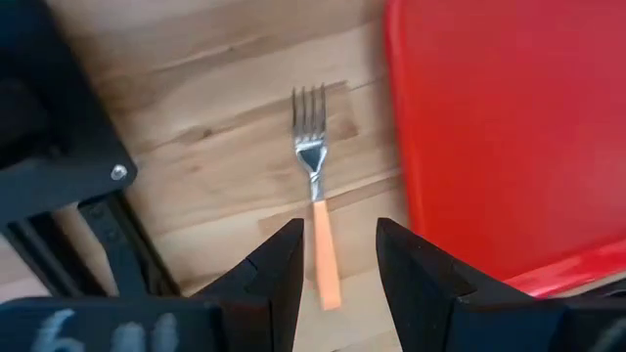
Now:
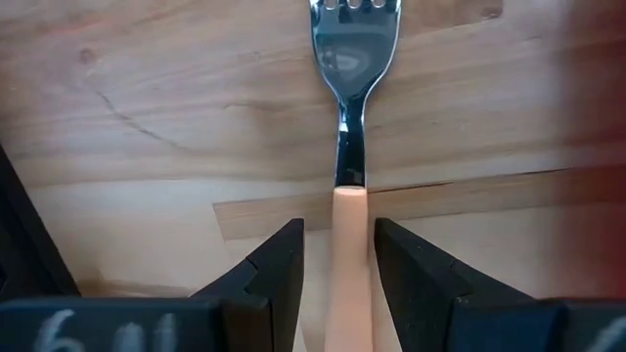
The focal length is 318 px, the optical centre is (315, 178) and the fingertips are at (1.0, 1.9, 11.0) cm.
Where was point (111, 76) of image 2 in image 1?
[208, 175]
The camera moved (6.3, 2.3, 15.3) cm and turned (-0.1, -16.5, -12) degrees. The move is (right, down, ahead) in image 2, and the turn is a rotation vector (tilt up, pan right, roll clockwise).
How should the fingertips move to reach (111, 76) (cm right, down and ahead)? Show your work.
In image 1: (208, 175)
Lens distortion: small
With the camera's turn undone = (208, 175) rotated by (0.1, 16.5, 12) degrees = (306, 163)
Disparity in x = 306 - 111 = 195 px
Pixels from centre = 306 - 315 = -9 px
Depth = (focal length · move right - pixels from centre · move ahead) / disparity = (318 · 6.3 - (-9) · 15.3) / 195 = (2003.4 - (-137.7)) / 195 = 2141.1 / 195 = 11.0 cm
Right of the camera = (x - centre x) · depth / focal length = (111 - 315) · 11.0 / 318 = -7.1 cm
Down from the camera = (y - centre y) · depth / focal length = (76 - 178) · 11.0 / 318 = -3.5 cm
From the fingertips = (right, down, depth) - fingertips = (-7.1, -3.5, 11.0) - (1.0, 1.9, 11.0) = (-8.1, -5.4, 0.0) cm
Between the fingers? no
